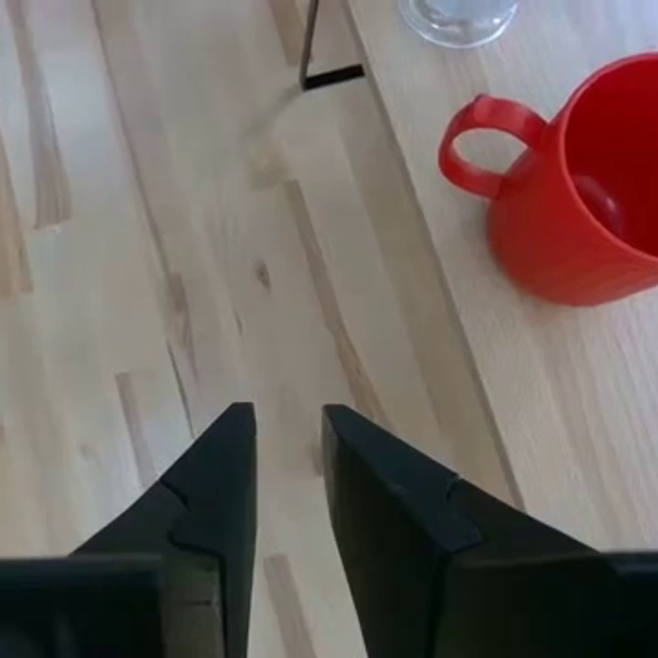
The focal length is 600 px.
Would a 30 cm advance along the gripper axis move the fingertips beyond the level of the handle? Answer: yes
If the fingertips moved straight toward the red mug and could travel 32 cm, would they fall short of it? Answer: no
Would the handle need to move right or left in this photo to end up aligned with the gripper? Answer: left
